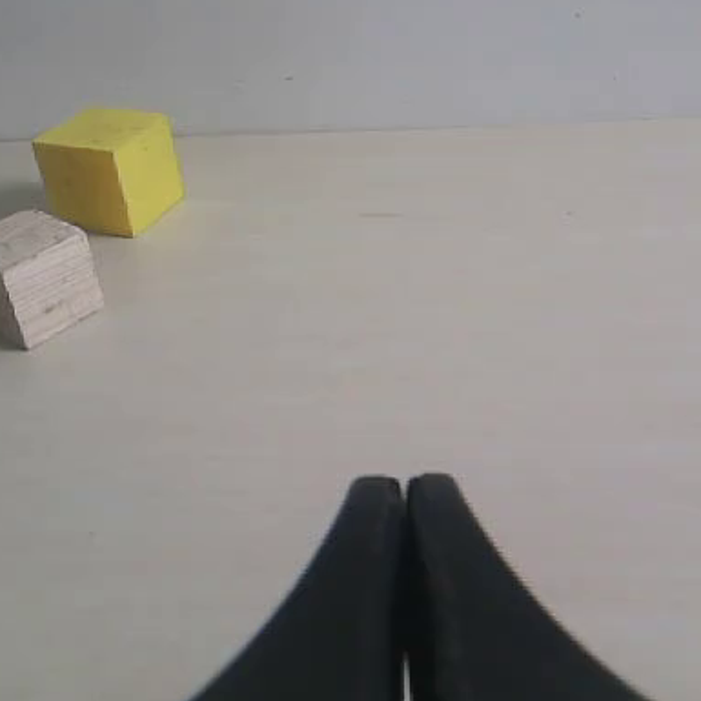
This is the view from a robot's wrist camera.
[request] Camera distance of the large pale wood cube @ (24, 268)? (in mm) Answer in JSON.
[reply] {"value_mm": 455}
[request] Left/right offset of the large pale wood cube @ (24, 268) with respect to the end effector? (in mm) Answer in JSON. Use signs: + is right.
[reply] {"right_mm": -183}
